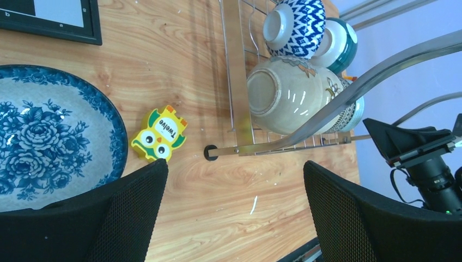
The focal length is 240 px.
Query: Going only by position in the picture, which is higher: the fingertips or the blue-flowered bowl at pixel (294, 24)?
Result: The blue-flowered bowl at pixel (294, 24)
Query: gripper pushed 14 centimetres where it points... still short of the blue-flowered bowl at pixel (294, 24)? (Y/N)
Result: Y
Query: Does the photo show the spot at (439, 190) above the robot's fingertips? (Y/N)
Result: N
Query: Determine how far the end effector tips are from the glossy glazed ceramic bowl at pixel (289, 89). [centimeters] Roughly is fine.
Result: 17 centimetres
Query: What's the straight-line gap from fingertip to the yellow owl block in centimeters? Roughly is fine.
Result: 15 centimetres
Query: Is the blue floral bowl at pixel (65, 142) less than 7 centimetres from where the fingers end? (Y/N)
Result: N
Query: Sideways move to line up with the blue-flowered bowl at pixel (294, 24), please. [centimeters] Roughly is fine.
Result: Right 8 centimetres
